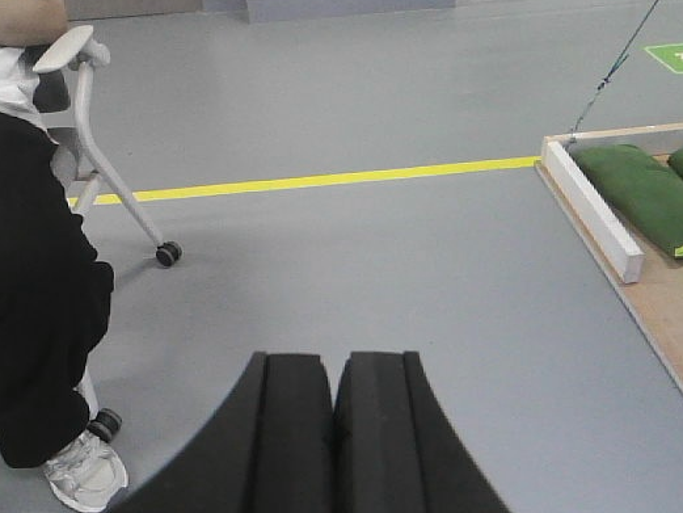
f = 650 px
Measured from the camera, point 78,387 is 1.131m away.
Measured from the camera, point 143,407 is 1.265m away.
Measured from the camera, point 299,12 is 3.071m away.
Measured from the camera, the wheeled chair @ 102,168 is 1.247m away.
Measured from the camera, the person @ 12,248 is 0.878m away.
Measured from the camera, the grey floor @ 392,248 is 1.607m away.
